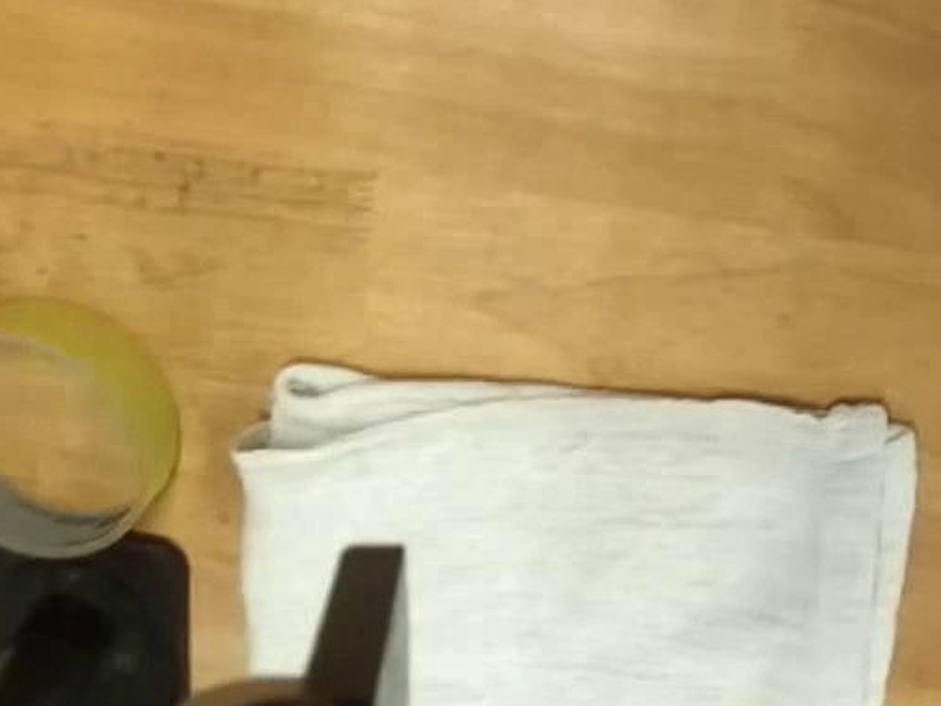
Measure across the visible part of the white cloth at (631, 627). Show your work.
Actual size ≈ 21.2 cm
Edge pixels: (245, 592), (891, 651)
Size in pixels = √((891 - 245)² + (651 - 592)²) = 649 px
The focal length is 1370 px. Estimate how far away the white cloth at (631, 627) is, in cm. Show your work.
Depth = focal length × actual size / size in pixels = 1370 × 21.2 / 649 = 44.8 cm
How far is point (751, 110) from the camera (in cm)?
37.1
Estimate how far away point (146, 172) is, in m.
0.408
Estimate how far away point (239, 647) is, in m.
0.488
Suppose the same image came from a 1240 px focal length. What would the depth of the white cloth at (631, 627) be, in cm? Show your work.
Depth = focal length × actual size / size in pixels = 1240 × 21.2 / 649 = 40.5 cm
